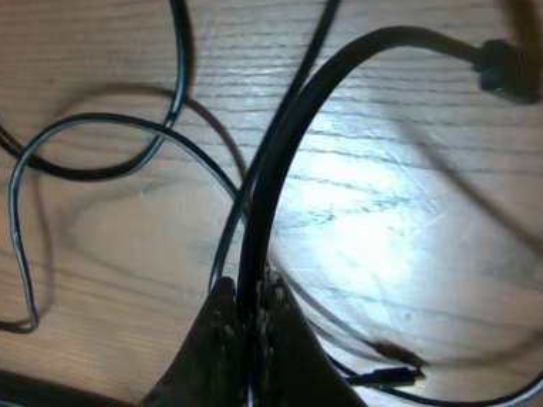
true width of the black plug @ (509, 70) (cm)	2.2
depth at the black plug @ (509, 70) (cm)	15.8
